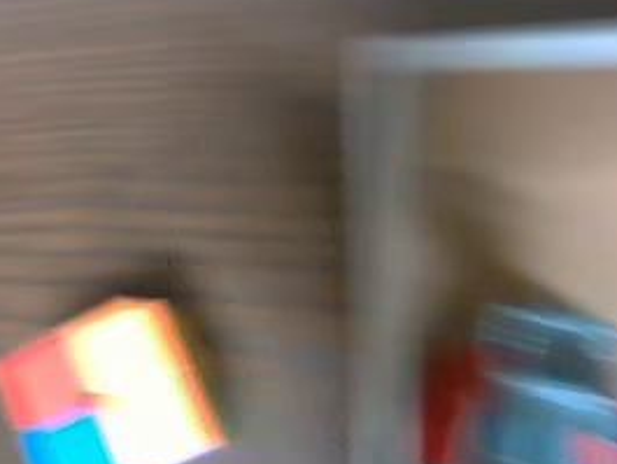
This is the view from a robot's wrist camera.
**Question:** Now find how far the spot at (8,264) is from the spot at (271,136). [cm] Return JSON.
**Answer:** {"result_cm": 11.6}

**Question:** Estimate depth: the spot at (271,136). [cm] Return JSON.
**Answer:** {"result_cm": 29.5}

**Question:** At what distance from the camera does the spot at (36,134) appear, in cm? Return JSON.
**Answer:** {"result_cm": 29.9}

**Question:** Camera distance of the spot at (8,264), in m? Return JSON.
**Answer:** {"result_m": 0.286}

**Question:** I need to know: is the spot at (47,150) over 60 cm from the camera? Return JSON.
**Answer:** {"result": false}

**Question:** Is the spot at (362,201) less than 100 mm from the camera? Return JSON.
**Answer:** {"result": false}

